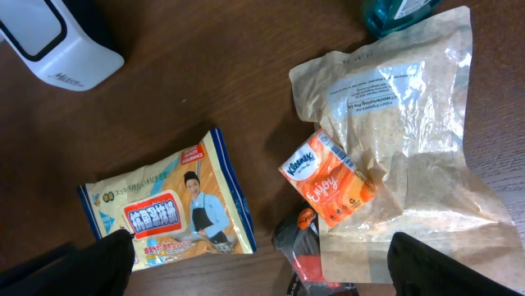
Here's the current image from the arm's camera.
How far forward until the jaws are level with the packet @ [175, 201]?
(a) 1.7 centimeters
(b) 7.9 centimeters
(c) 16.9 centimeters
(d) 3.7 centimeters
c
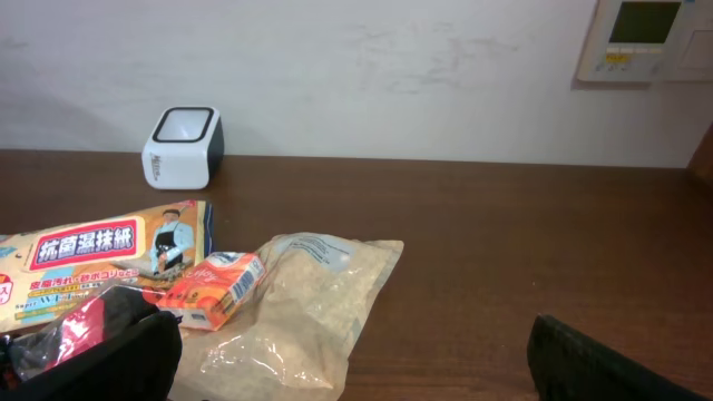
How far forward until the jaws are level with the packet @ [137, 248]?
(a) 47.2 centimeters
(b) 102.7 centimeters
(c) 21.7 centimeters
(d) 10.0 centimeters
c
